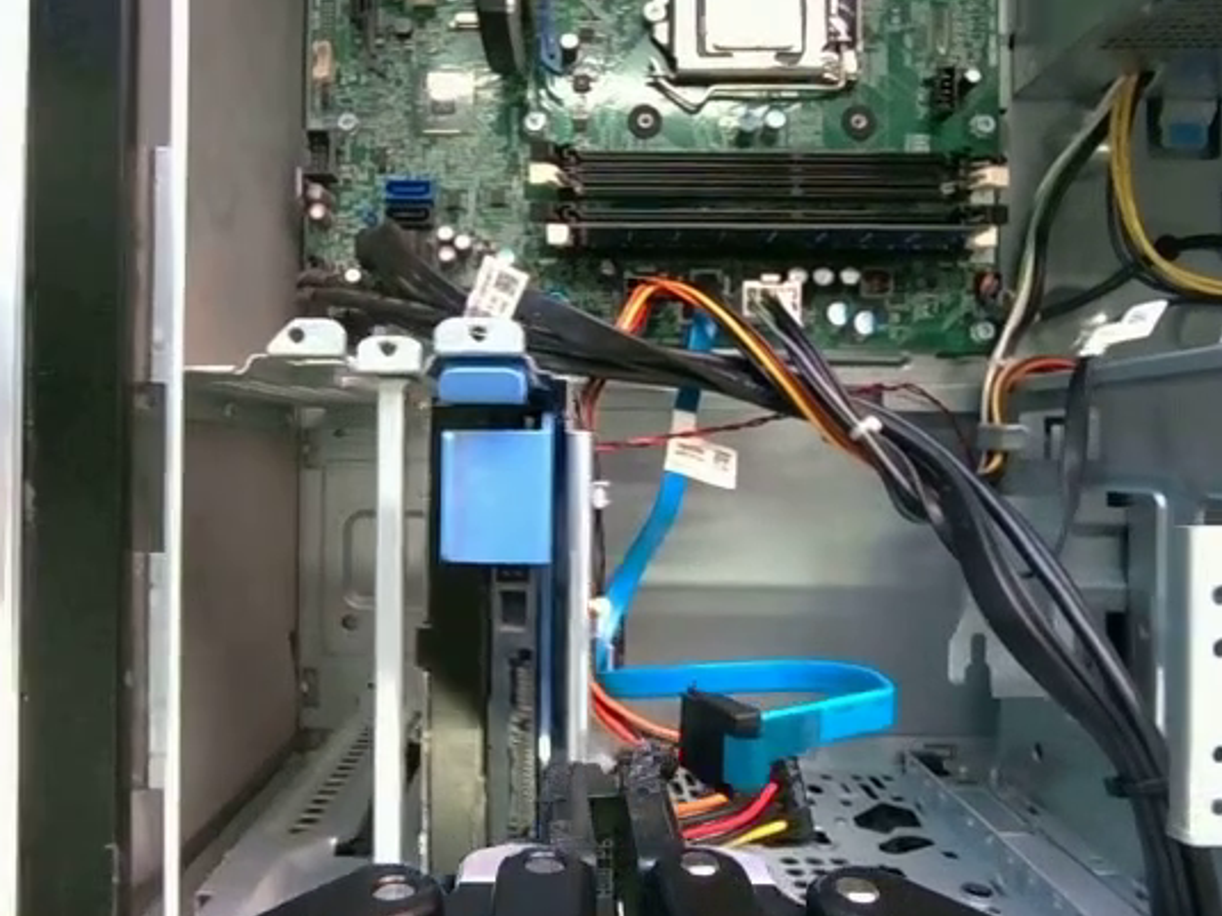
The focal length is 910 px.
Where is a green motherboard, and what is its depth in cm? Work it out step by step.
Location: (716, 42)
Edges: (307, 123), (1001, 123)
Span in pixels = 1001 − 307 = 694 px
True span ≈ 24.3 cm
Depth = focal length × true span ÷ span in pixels = 910 × 24.3 ÷ 694 = 31.9 cm
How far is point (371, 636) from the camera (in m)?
0.33
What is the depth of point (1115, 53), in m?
0.29
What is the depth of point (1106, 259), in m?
0.32
